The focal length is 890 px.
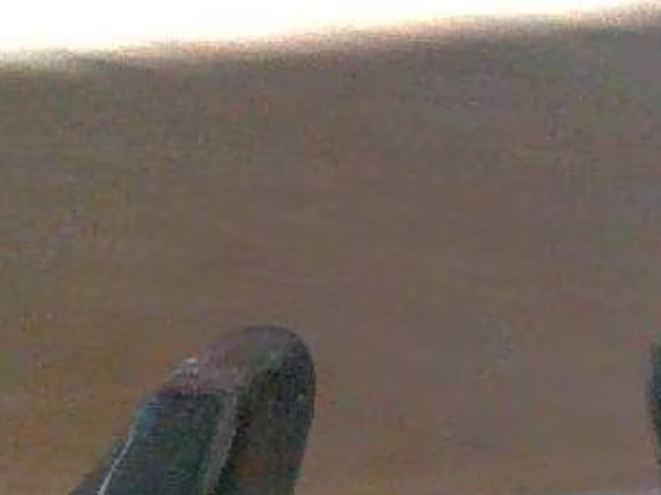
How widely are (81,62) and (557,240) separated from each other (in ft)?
0.446

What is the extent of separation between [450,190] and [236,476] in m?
0.180

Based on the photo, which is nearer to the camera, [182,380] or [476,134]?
[182,380]

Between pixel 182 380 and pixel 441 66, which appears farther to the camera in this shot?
pixel 441 66

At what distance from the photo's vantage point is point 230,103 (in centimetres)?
22.5

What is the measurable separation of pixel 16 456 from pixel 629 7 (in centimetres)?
22.3

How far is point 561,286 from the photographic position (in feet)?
0.866

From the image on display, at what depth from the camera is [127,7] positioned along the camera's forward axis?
250 millimetres

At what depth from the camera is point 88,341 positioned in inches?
10.21

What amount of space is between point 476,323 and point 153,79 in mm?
117

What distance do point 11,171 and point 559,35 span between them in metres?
0.141

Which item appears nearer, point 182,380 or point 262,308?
point 182,380

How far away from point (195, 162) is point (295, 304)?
52mm

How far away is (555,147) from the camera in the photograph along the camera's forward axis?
238 mm

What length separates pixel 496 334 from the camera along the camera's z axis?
272mm

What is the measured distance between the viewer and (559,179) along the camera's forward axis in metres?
0.244

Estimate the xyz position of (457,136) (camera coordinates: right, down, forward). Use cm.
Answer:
(3.3, -2.9, 23.4)

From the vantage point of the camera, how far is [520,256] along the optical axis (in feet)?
0.841

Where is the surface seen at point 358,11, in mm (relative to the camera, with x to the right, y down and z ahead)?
(8, -62, 237)

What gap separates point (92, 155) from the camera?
22.9cm

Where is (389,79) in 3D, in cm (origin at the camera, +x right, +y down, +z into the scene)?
(1.5, -4.2, 22.5)
